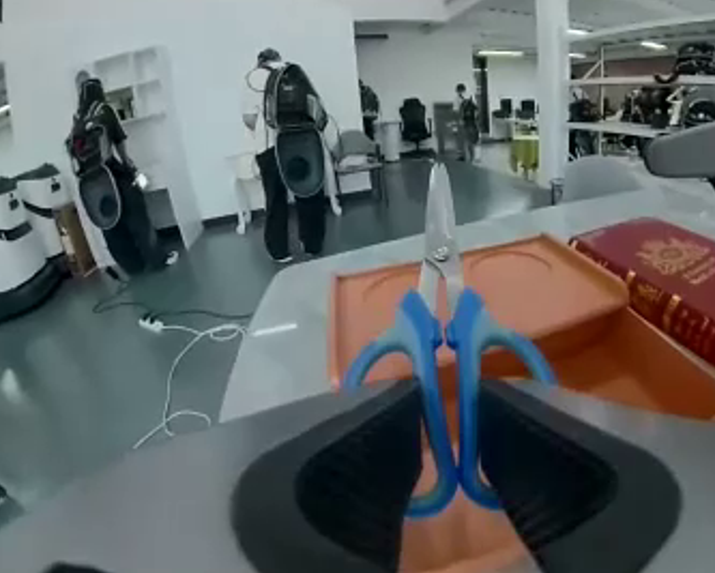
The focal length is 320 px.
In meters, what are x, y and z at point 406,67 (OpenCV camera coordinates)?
(0.655, -3.567, 4.516)

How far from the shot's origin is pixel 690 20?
88.7 cm

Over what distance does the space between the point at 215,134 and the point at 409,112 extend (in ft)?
10.67

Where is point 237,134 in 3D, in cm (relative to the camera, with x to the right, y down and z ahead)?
(-123.7, -142.8, 299.0)

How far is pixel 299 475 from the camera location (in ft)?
0.22

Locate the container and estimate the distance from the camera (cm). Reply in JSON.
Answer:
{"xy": [516, 301], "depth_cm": 25.1}

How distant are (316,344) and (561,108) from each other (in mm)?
3437

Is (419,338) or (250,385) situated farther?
(250,385)

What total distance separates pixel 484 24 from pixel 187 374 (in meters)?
5.97

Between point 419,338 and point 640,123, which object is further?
point 640,123

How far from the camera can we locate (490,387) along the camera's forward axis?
0.10 metres

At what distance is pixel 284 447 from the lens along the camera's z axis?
0.07 metres

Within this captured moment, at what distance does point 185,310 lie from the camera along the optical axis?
203.3cm

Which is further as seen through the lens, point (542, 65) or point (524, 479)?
point (542, 65)

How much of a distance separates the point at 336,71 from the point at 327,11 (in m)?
0.65

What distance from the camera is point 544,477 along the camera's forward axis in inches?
2.90

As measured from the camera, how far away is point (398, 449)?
3.94 inches

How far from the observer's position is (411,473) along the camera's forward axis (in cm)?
10.8

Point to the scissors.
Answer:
(443, 348)
